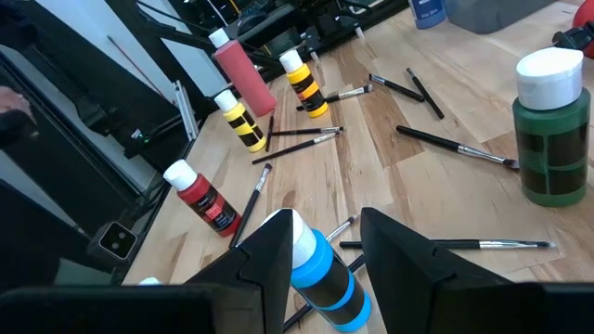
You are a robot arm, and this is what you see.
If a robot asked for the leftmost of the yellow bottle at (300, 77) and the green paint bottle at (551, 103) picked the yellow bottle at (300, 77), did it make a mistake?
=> no
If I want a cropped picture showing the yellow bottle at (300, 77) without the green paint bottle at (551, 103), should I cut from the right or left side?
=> right
